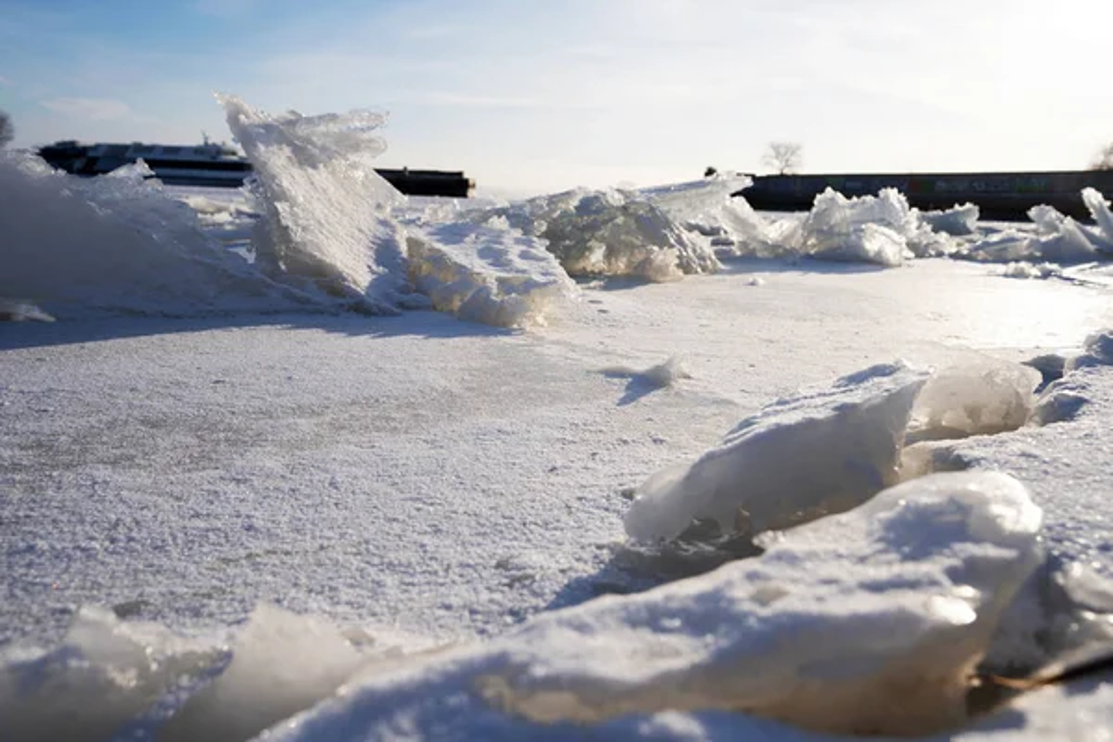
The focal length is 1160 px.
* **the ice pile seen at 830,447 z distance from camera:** 1.27 meters
